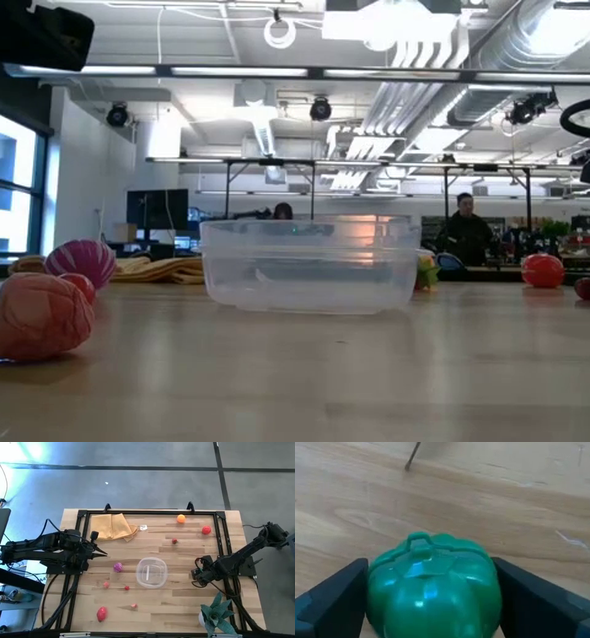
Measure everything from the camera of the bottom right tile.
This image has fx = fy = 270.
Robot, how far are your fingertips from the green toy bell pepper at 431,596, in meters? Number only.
0.034

